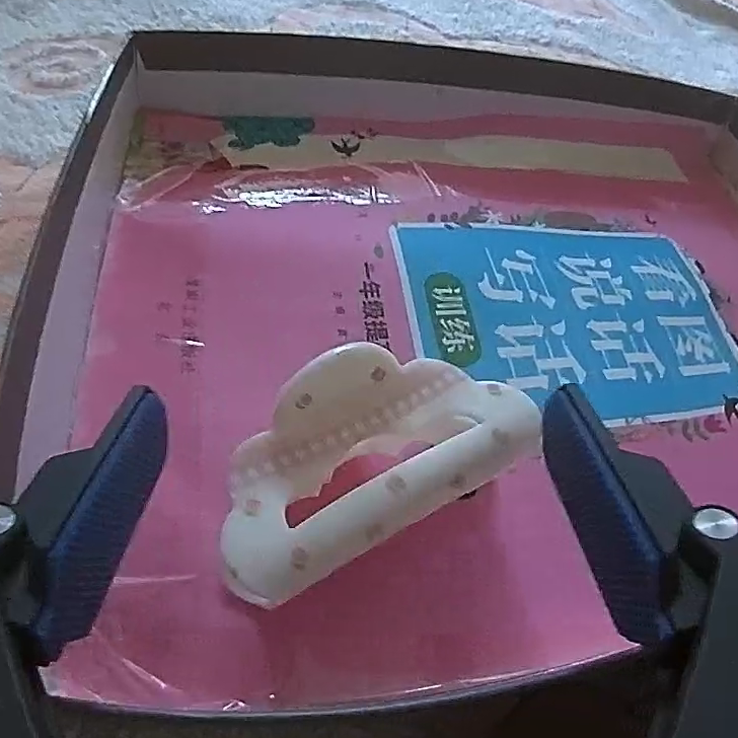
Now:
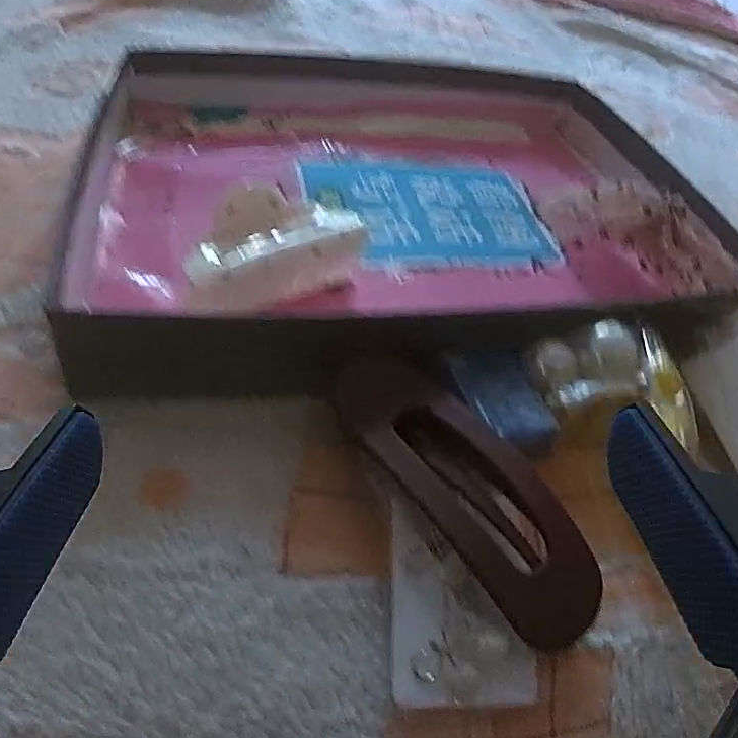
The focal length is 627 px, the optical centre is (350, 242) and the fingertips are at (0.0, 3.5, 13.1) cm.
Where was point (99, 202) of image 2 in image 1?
[81, 301]
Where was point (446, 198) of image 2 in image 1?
[610, 294]
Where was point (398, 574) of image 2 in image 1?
out of view
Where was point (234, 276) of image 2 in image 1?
[312, 543]
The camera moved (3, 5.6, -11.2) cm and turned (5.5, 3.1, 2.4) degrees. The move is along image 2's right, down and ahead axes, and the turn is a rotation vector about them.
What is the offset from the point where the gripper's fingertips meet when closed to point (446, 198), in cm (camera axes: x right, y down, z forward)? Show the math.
Match in image 1: (610, 294)
Lens distortion: noticeable, but triangulation still works here
Without the rotation = (610, 294) rotated by (-5.5, -3.1, -2.4) degrees = (577, 343)
Disparity in y = 343 - 198 = 145 px
Pixels from centre = 343 - 242 = 101 px
Depth = (focal length * move down - pixels from centre * move ahead) / disparity = (627 * 5.6 - 101 * (-11.2)) / 145 = (3511.2 - (-1131.2)) / 145 = 4642.4 / 145 = 32.0 cm
Right of the camera = (x - centre x) * depth / focal length = (446 - 350) * 32.0 / 627 = 4.9 cm
Down from the camera = (y - centre y) * depth / focal length = (198 - 242) * 32.0 / 627 = -2.2 cm
From the fingertips = (right, down, depth) - fingertips = (4.9, -2.2, 32.0) - (0.0, 3.5, 13.1) = (4.9, -5.7, 18.9) cm
If I closed now, would that point be between the fingertips? no
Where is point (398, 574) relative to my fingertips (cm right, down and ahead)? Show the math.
Match in image 1: out of view, so can't triangulate
Estimated depth ~ 15.0 cm
Right of the camera ~ 1.3 cm
Down from the camera ~ 8.9 cm
From the fingertips = (right, down, depth) - fingertips = (1.3, 8.9, 15.0) - (0.0, 3.5, 13.1) = (1.3, 5.4, 1.9) cm
If I closed now, would that point be between the fingertips? no
